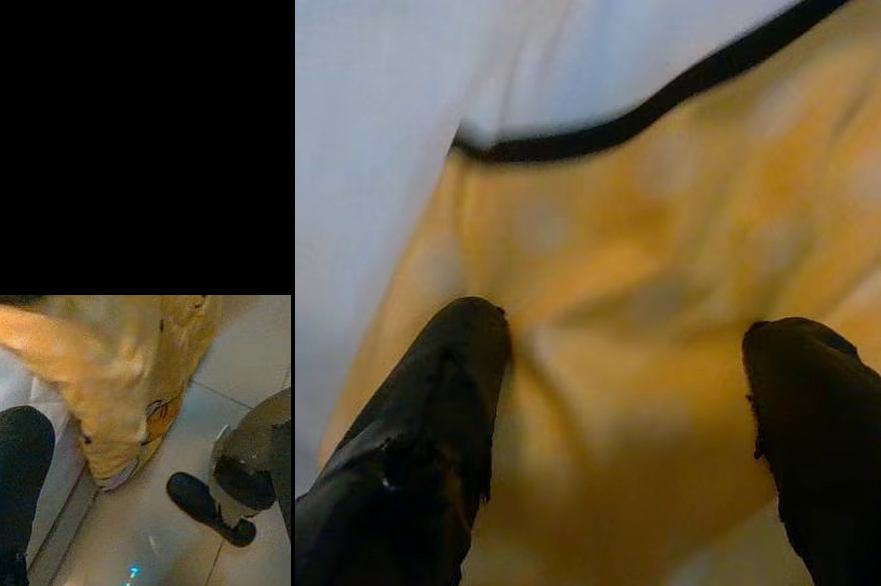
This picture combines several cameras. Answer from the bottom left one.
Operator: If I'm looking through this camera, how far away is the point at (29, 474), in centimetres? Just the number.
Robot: 9
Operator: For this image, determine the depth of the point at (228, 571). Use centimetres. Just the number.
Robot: 83
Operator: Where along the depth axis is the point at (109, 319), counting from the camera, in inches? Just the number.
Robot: 14
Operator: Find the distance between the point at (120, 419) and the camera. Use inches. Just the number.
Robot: 17
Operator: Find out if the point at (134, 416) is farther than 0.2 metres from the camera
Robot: Yep.
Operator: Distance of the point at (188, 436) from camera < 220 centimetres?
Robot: Yep.
